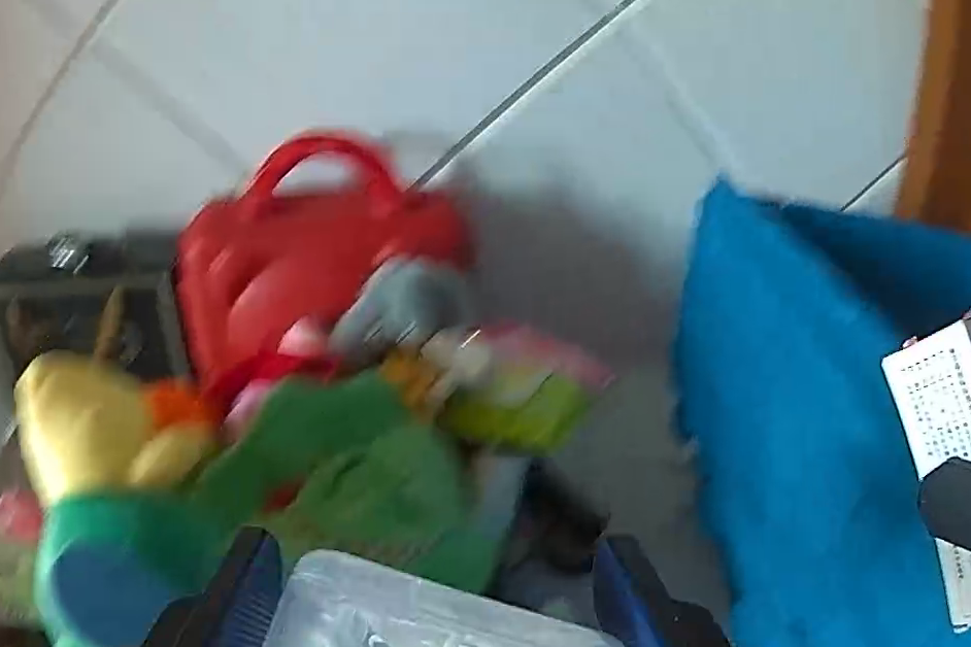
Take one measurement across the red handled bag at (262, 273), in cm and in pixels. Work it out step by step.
True size: about 24.7 cm
Opposite edges: (183, 322), (407, 185)
Size in the image = sqrt((407 - 183)^2 + (322 - 185)^2) = 263 px
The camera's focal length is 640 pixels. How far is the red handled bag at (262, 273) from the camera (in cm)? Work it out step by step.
Distance from the camera = focal length * true size / size in the image = 640 * 24.7 / 263 = 60.1 cm
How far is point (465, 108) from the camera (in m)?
0.645
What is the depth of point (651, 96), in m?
0.645
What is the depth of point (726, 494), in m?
0.402
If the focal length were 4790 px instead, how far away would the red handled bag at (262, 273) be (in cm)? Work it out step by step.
Distance from the camera = focal length * true size / size in the image = 4790 * 24.7 / 263 = 449.9 cm
